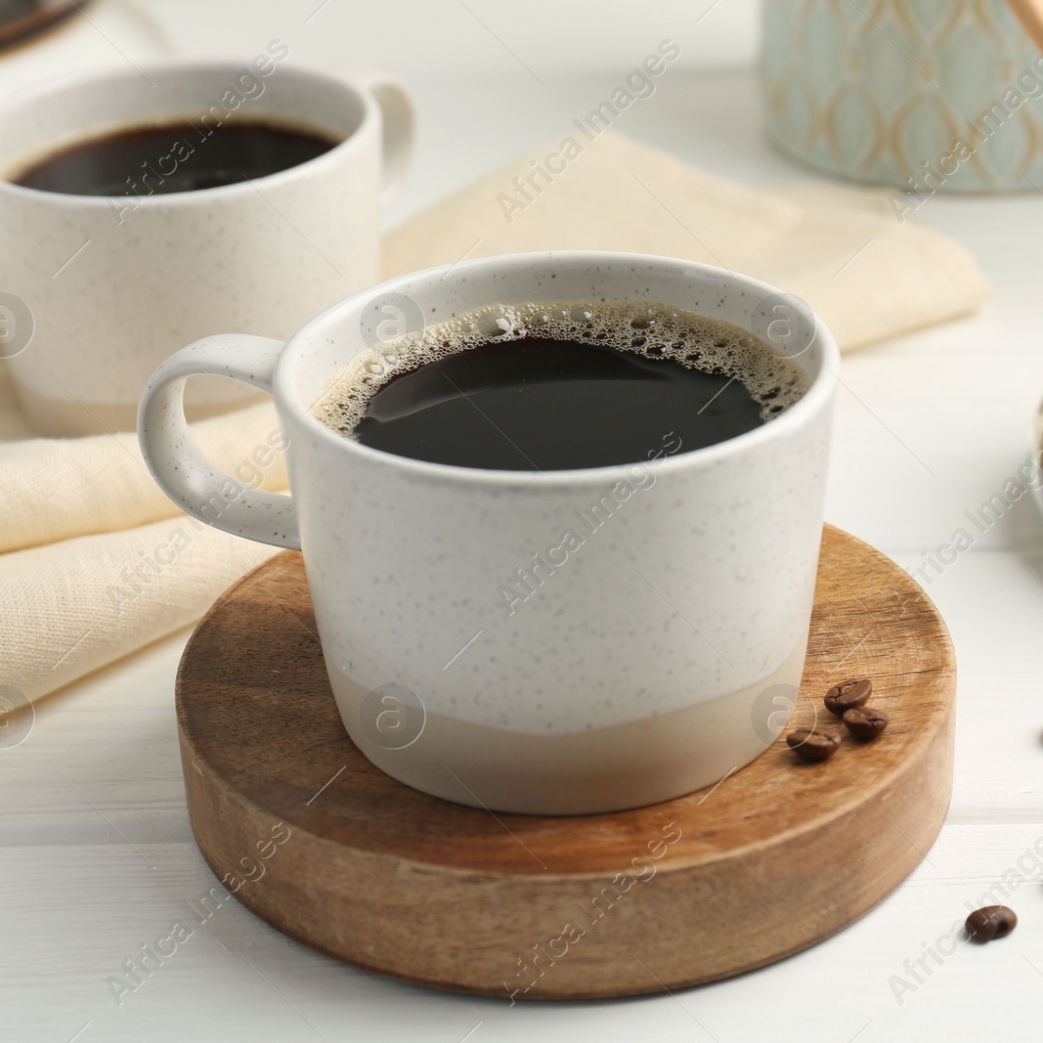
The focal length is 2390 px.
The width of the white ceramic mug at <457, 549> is 3.9 in.
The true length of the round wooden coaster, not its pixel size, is 5.2 in.
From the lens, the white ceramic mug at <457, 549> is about 15.6 in away.
